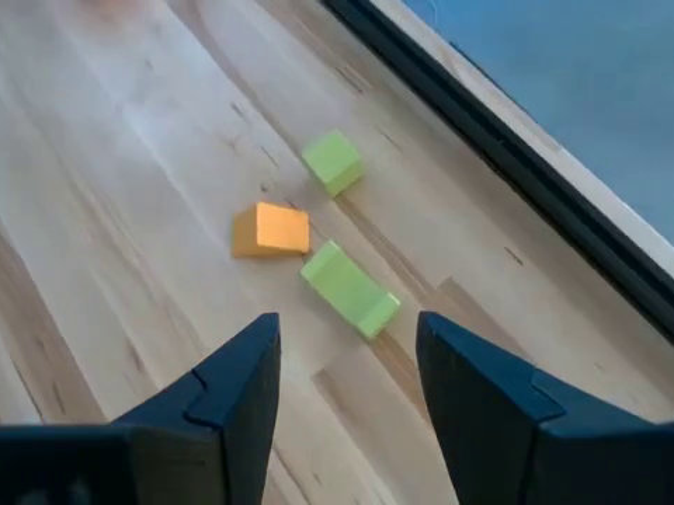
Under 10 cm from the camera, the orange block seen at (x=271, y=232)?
nope

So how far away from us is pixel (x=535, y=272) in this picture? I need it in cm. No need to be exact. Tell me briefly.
About 30 cm from the camera.

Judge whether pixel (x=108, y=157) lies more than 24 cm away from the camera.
yep

